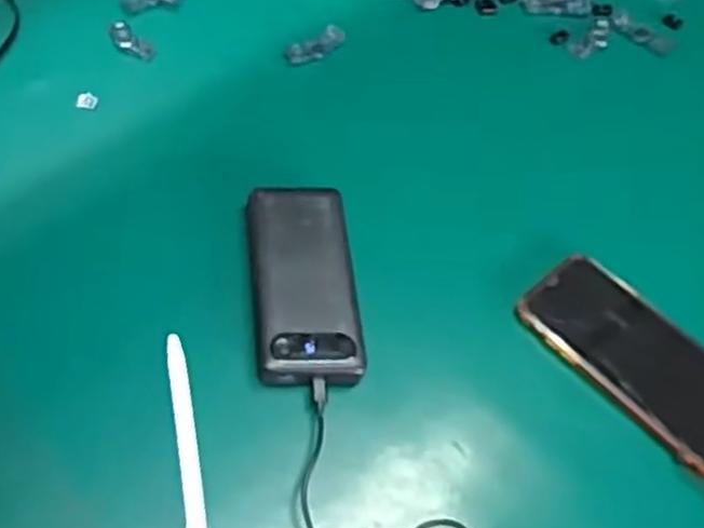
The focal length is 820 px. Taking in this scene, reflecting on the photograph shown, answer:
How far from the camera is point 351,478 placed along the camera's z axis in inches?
21.81

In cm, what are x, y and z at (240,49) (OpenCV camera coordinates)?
(-10.3, -19.9, 73.8)

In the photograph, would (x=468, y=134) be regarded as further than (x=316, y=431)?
Yes

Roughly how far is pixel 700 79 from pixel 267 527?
0.581 m

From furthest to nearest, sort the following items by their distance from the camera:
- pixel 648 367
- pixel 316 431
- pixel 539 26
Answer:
pixel 539 26 → pixel 648 367 → pixel 316 431

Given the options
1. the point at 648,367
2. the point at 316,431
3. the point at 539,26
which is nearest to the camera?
the point at 316,431

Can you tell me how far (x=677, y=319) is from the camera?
674 millimetres

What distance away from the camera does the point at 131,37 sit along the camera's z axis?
28.52 inches

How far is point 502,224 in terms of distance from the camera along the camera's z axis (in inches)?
27.48

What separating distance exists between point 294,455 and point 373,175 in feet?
0.813

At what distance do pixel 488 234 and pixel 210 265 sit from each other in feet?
0.734

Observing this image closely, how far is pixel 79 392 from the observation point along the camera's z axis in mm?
548

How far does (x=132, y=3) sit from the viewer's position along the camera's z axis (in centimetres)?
74.7

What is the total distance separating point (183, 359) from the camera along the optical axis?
575 mm

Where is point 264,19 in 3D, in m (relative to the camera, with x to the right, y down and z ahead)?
(-0.084, -0.233, 0.764)

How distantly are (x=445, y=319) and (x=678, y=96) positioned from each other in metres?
0.343

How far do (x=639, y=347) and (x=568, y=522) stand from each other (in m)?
0.136

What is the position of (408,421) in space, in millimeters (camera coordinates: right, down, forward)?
(33, 104, 587)

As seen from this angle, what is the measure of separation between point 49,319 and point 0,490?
0.121 metres

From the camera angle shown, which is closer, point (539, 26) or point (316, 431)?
point (316, 431)

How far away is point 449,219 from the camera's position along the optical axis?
2.257ft

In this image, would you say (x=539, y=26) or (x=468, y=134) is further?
(x=539, y=26)

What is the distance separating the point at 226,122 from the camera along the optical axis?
2.260ft
